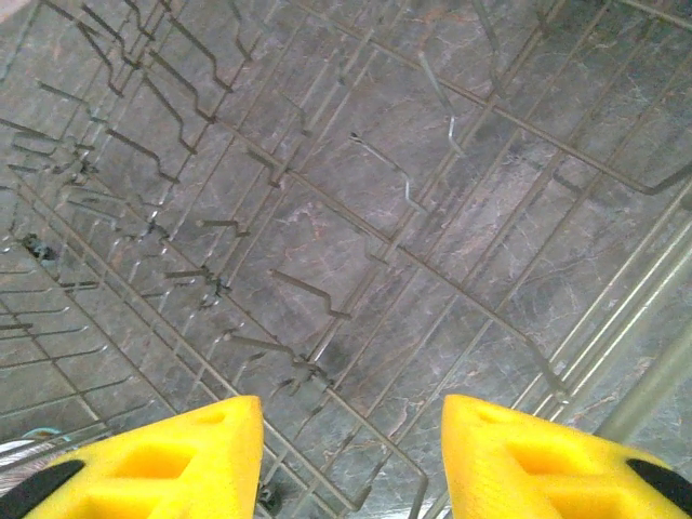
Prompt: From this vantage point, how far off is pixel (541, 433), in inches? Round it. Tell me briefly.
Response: In camera coordinates, pixel (541, 433) has a depth of 3 inches.

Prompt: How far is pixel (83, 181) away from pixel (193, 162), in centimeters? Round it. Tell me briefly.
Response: The distance from pixel (83, 181) to pixel (193, 162) is 14 centimeters.

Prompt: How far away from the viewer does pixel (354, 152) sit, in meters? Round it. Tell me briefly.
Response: In this image, the depth of pixel (354, 152) is roughly 0.34 meters.

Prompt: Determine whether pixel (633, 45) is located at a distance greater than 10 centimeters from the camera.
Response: yes

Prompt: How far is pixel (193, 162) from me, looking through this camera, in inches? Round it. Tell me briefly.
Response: Relative to the camera, pixel (193, 162) sits at a depth of 16 inches.

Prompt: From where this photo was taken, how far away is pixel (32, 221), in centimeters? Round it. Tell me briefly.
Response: Looking through the camera, pixel (32, 221) is about 47 centimeters away.

